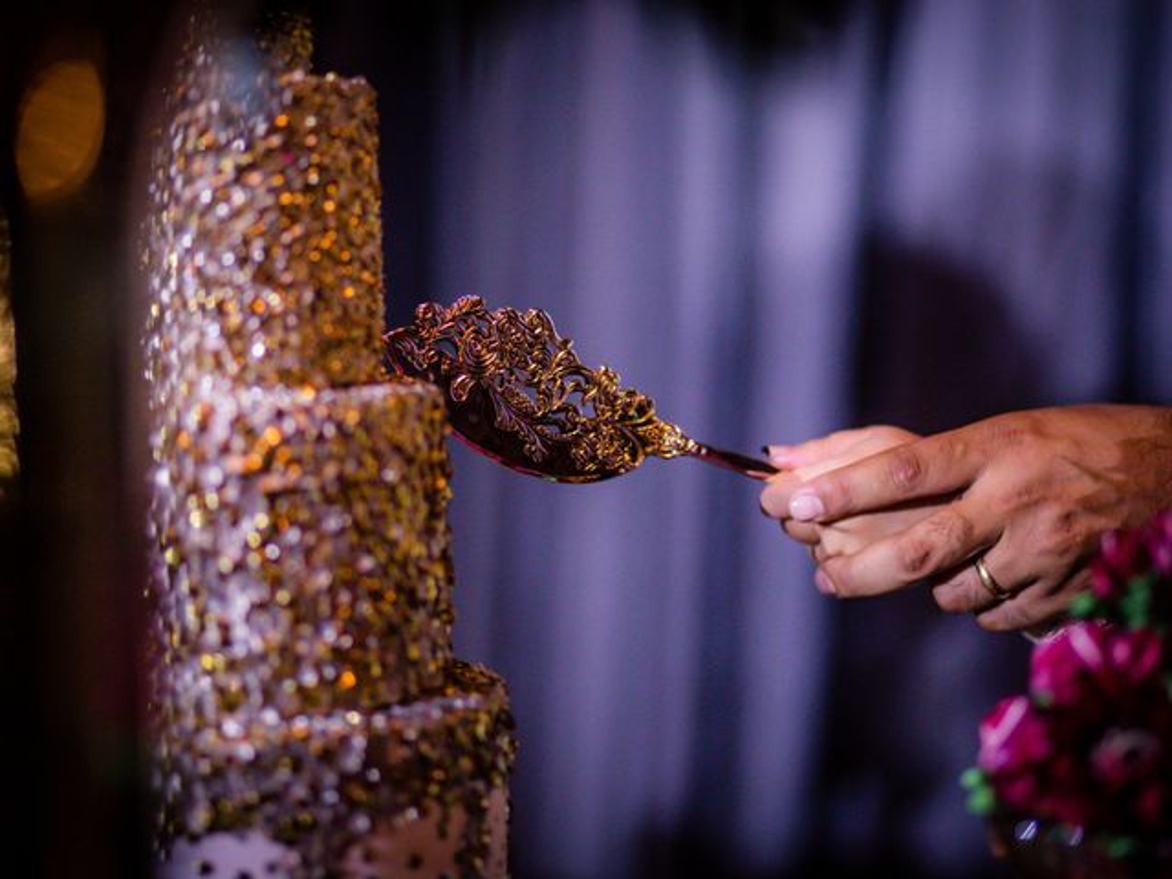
[INFO] the cake tier seen at [303, 552] depth estimate: 645 mm
[INFO] distance from camera to the cake top tier seen at [268, 229]: 653 mm
[INFO] the spot at pixel [224, 24] z distance from camera: 683 mm
[INFO] d(the cake top tier seen at [268, 229], the spot at pixel [215, 63]): 83 mm
[INFO] Euclidean distance the cake tier seen at [303, 552] to the spot at pixel [224, 24]: 248 mm
[INFO] distance from camera to the spot at pixel [171, 359]: 674 mm
[INFO] the spot at pixel [171, 359] to the spot at pixel [248, 88] straight line: 127 mm
